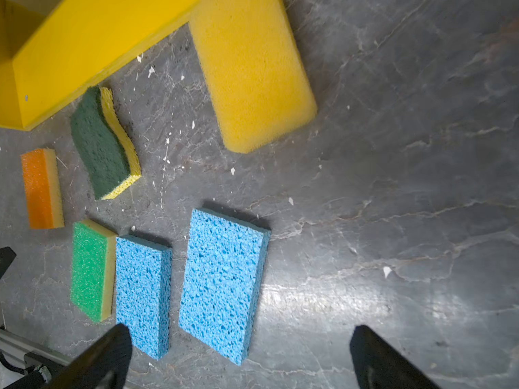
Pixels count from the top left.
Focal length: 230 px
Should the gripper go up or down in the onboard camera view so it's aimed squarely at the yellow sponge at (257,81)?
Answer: Up from the camera's view.
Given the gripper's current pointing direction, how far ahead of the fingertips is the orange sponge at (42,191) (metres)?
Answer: The orange sponge at (42,191) is 0.253 metres ahead.
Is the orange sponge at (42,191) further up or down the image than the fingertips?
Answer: In the image, the orange sponge at (42,191) appears further up.
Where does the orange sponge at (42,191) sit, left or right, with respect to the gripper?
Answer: For the orange sponge at (42,191), it's left.
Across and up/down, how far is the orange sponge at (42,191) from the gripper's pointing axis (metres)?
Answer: Move 0.310 metres to the left and 0.051 metres down.
